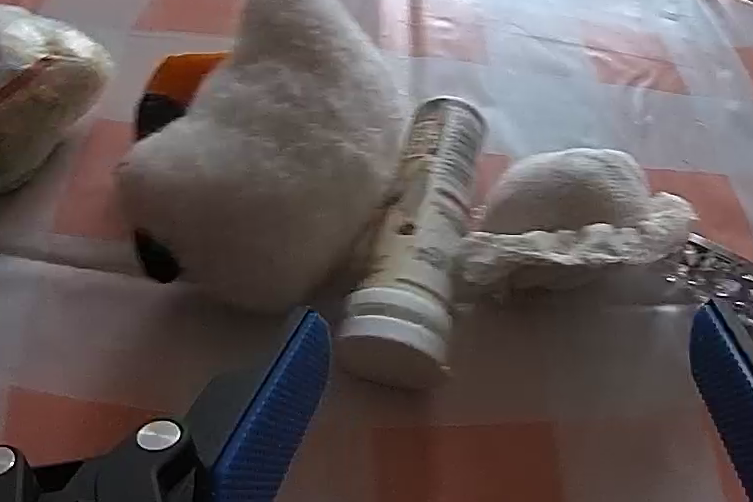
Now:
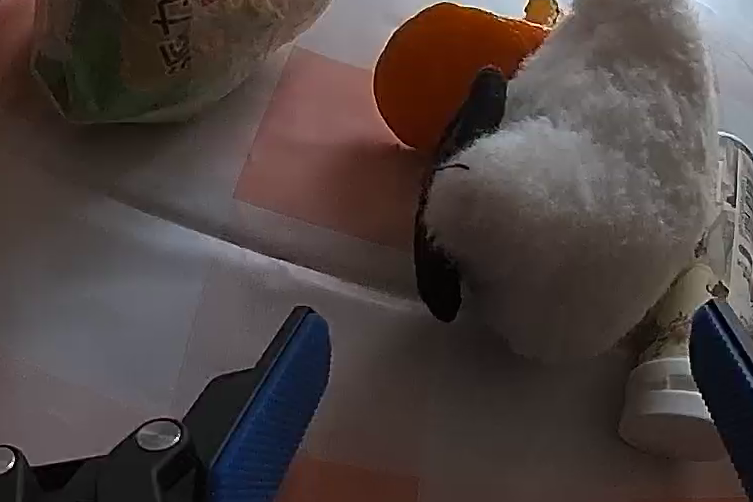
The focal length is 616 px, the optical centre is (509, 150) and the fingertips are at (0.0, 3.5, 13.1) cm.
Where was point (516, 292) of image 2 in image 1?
[182, 247]
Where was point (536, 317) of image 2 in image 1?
[209, 269]
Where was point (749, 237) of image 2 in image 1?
[460, 181]
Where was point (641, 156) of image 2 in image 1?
[254, 127]
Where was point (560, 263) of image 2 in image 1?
[196, 220]
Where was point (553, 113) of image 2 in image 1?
[192, 112]
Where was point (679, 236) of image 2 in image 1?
[313, 184]
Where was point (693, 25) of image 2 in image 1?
[322, 15]
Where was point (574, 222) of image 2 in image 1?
[193, 185]
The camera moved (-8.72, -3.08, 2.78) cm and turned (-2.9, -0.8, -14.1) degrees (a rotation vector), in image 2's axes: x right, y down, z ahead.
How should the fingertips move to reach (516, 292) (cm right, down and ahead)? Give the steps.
Match in image 1: (182, 247)
Lens distortion: too large to triangulate
Estimated depth: about 11.8 cm
Right of the camera = (x - centre x) * depth / focal length = (516 - 509) * 11.8 / 616 = 0.1 cm
Down from the camera = (y - centre y) * depth / focal length = (292 - 150) * 11.8 / 616 = 2.7 cm
From the fingertips = (right, down, depth) - fingertips = (0.1, 2.7, 11.8) - (0.0, 3.5, 13.1) = (0.1, -0.8, -1.3) cm
Between the fingers? maybe
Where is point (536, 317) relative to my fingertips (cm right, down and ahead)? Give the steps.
Match in image 1: (209, 269)
Lens distortion: too large to triangulate
Estimated depth: about 12.3 cm
Right of the camera = (x - centre x) * depth / focal length = (536 - 509) * 12.3 / 616 = 0.5 cm
Down from the camera = (y - centre y) * depth / focal length = (317 - 150) * 12.3 / 616 = 3.3 cm
From the fingertips = (right, down, depth) - fingertips = (0.5, 3.3, 12.3) - (0.0, 3.5, 13.1) = (0.5, -0.2, -0.8) cm
Between the fingers? yes
